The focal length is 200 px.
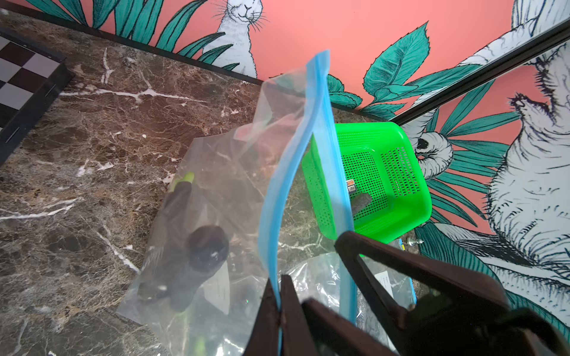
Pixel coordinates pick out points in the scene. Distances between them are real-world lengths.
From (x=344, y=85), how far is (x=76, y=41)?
2.004 ft

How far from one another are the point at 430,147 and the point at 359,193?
374 mm

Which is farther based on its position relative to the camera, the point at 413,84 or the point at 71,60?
the point at 413,84

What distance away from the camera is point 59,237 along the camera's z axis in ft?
0.881

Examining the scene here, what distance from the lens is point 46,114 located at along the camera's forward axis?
0.973 ft

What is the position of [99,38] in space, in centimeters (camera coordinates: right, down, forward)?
(-32.6, -22.7, 35.9)

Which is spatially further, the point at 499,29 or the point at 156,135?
the point at 499,29

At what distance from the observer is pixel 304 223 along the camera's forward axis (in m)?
0.455

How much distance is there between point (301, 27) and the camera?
1.421 ft

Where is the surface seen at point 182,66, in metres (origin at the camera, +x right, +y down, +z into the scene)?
(-0.206, -0.209, 0.421)

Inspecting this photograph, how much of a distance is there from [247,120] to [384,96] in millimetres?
504

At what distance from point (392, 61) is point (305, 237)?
49.8 cm

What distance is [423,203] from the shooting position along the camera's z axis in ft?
1.830

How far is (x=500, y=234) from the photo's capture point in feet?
1.757

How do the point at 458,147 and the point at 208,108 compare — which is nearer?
the point at 208,108

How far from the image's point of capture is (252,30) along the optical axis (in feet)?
1.404

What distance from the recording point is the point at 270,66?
516mm
